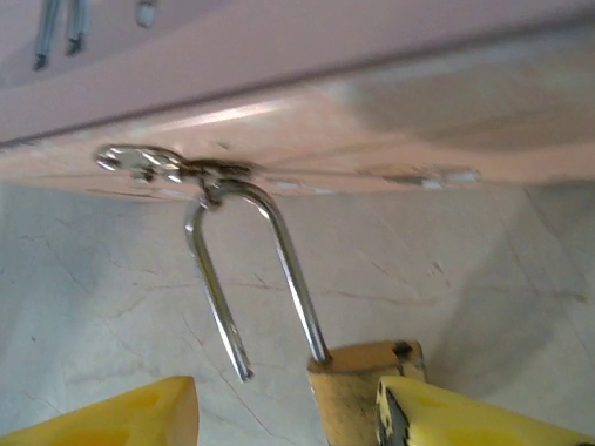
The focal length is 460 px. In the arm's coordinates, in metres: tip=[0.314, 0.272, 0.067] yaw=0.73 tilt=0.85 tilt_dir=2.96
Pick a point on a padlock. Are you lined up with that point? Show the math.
Padlock: pixel (357, 390)
Where the gripper would land if it went straight down: (352, 381)
Error right in the image ≈ 0.000 m
Error up in the image ≈ -0.003 m
Image right, in the arm's axes = (cos(yaw), sin(yaw)) = (cos(0.73), sin(0.73)) = (0.745, 0.667)
Image up, in the arm's axes = (-sin(yaw), cos(yaw)) = (-0.667, 0.745)
Move = error right * image right + error up * image up = 0.000 * (0.745, 0.667) + (-0.003) * (-0.667, 0.745) = (0.002, -0.002) m
Goal = tip + move = (0.314, 0.272) + (0.002, -0.002) = (0.316, 0.270) m
Distance to move = sqrt(0.002^2 + (-0.002)^2) = 0.003 m
Lined up (within 0.02 m)? 0.003 < 0.02, so yes
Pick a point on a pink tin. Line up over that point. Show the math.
Pink tin: pixel (378, 39)
Where the gripper would land if it went straight down: (352, 381)
Error right in the image ≈ 0.038 m
Error up in the image ≈ 0.048 m
Image right, in the arm's axes = (cos(yaw), sin(yaw)) = (cos(0.73), sin(0.73)) = (0.745, 0.667)
Image up, in the arm's axes = (-sin(yaw), cos(yaw)) = (-0.667, 0.745)
Move = error right * image right + error up * image up = 0.038 * (0.745, 0.667) + 0.048 * (-0.667, 0.745) = (-0.004, 0.061) m
Goal = tip + move = (0.314, 0.272) + (-0.004, 0.061) = (0.310, 0.333) m
Distance to move = sqrt((-0.004)^2 + 0.061^2) = 0.061 m
Lined up before moving (within 0.02 m)? 0.061 >= 0.02, so no
